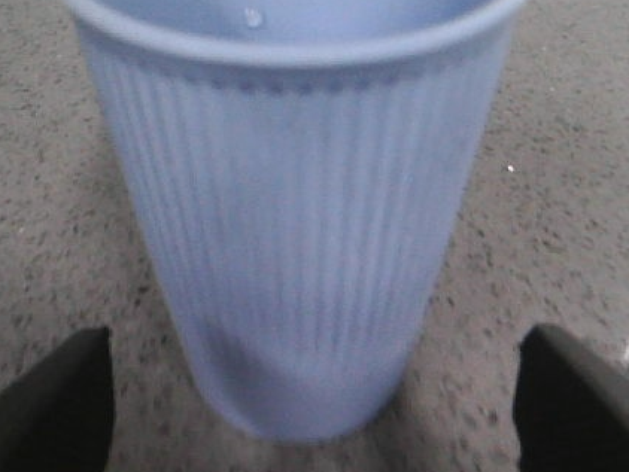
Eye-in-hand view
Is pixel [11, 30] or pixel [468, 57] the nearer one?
pixel [468, 57]
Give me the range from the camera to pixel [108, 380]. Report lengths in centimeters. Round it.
11 cm
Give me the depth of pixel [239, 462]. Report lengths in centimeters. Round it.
17 cm
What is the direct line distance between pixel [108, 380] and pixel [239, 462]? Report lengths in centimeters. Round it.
7 cm
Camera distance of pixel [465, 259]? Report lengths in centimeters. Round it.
22 cm
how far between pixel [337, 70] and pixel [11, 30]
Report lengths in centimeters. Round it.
28 cm
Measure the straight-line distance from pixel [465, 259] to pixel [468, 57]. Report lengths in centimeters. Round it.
12 cm
